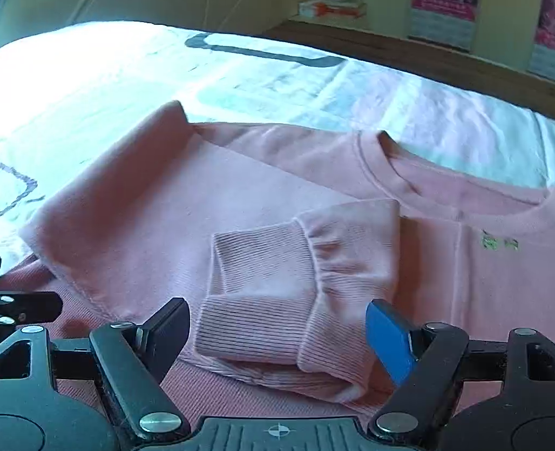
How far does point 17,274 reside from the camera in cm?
23.4

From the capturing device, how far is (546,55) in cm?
178.3

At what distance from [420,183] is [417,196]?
16 millimetres

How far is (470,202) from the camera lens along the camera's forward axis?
0.291m

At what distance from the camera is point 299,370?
0.186 m

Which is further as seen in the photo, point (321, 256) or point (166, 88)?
point (166, 88)

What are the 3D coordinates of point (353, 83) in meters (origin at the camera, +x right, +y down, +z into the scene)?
(0.092, -0.170, 0.458)

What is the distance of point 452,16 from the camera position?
1946mm

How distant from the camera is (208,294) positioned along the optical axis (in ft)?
0.760

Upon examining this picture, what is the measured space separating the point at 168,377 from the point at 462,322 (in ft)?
0.540

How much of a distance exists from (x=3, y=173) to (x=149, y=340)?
1.145ft

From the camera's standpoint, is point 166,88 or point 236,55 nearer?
point 166,88

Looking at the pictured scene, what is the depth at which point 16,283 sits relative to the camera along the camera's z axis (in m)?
0.230

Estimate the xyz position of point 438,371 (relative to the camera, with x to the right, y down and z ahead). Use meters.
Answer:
(0.032, 0.030, 0.073)

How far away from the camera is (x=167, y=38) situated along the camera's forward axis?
0.599m

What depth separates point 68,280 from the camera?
0.233 m

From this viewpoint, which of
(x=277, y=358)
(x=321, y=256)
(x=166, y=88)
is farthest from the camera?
(x=166, y=88)

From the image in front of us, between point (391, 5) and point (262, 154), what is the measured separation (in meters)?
2.255

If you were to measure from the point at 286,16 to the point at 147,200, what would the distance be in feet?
6.645

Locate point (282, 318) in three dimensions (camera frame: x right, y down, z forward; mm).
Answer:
(3, 46, 197)

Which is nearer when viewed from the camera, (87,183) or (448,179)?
(87,183)

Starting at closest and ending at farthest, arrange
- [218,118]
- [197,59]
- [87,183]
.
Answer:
[87,183], [218,118], [197,59]

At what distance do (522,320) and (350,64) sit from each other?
0.407 metres
